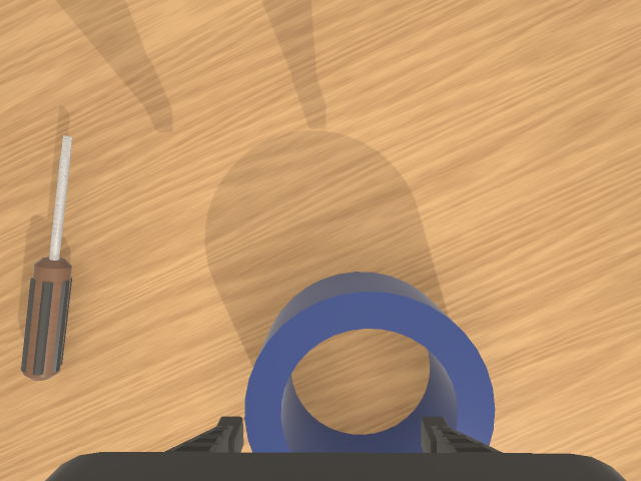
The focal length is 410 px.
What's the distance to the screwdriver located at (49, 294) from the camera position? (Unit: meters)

0.205 meters

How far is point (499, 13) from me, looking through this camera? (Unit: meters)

0.204 meters

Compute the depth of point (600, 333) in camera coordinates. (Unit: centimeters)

21.9 centimeters

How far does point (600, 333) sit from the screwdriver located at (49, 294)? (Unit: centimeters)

28.8 centimeters

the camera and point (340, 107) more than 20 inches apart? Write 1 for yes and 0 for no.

0

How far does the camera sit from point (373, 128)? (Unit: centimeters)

21.1 centimeters

